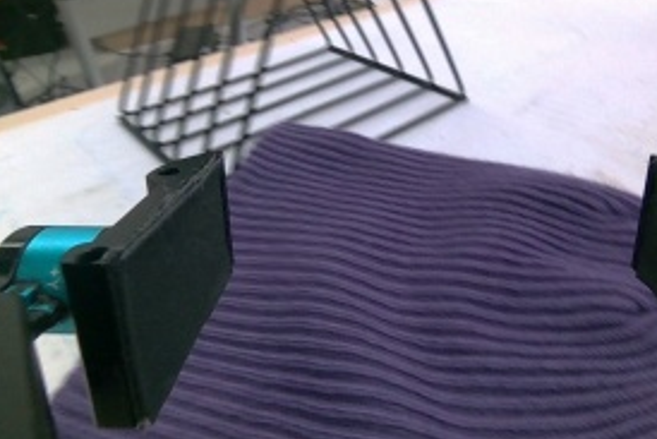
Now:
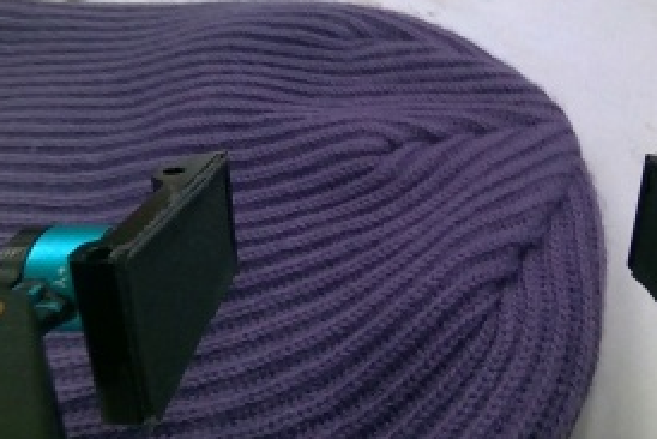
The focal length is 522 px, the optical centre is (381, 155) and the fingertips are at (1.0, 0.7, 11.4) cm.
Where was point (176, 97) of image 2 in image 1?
[466, 230]
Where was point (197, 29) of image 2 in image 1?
[484, 182]
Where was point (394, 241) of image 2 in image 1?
[639, 390]
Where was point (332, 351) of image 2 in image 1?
out of view
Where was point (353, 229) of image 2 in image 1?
[602, 369]
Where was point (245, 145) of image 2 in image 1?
[517, 279]
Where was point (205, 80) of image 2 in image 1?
[488, 222]
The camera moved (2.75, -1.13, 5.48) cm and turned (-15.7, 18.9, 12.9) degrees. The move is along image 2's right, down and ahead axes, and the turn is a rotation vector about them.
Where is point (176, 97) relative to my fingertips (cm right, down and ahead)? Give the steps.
Same point in image 1: (466, 230)
Lens distortion: small
Corrected for the turn = (466, 230) rotated by (15.7, -18.9, -12.9) degrees = (291, 85)
Shift in x = 291 - 176 = 115 px
Pixels from centre = 291 - 381 = -90 px
Depth = (focal length * move right - pixels from centre * move ahead) / shift = (522 * 2.75 - (-90) * 5.48) / 115 = (1435.5 - (-493.2)) / 115 = 1928.7 / 115 = 16.8 cm
Right of the camera = (x - centre x) * depth / focal length = (176 - 381) * 16.8 / 522 = -6.6 cm
Down from the camera = (y - centre y) * depth / focal length = (97 - 155) * 16.8 / 522 = -1.9 cm
Offset = (right, down, depth) - fingertips = (-6.6, -1.9, 16.8) - (1.0, 0.7, 11.4) = (-7.6, -2.6, 5.4) cm
Between the fingers? no
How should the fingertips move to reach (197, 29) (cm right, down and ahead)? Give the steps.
Same point in image 1: (484, 182)
Lens distortion: small
Corrected for the turn = (484, 182) rotated by (15.7, -18.9, -12.9) degrees = (298, 33)
Shift in x = 298 - 197 = 101 px
Pixels from centre = 298 - 381 = -83 px
Depth = (focal length * move right - pixels from centre * move ahead) / shift = (522 * 2.75 - (-83) * 5.48) / 101 = (1435.5 - (-454.84)) / 101 = 1890.34 / 101 = 18.7 cm
Right of the camera = (x - centre x) * depth / focal length = (197 - 381) * 18.7 / 522 = -6.6 cm
Down from the camera = (y - centre y) * depth / focal length = (29 - 155) * 18.7 / 522 = -4.5 cm
Offset = (right, down, depth) - fingertips = (-6.6, -4.5, 18.7) - (1.0, 0.7, 11.4) = (-7.6, -5.2, 7.3) cm
Between the fingers? no
